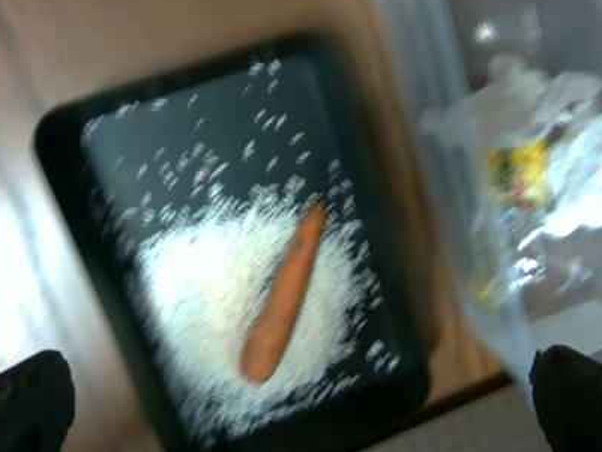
(1) Need the left-right offset of the black tray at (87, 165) wrt the fingertips.
Solution: 5.4 in left.
(2) how far forward must the claw go to be level with the black tray
Solution: 8.8 in.
